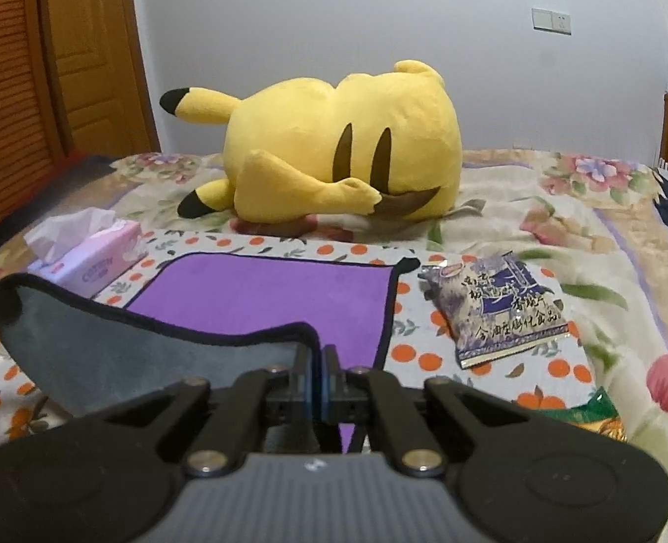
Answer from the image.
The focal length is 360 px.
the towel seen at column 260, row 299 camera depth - 14.7 in
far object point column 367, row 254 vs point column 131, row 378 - point column 367, row 254
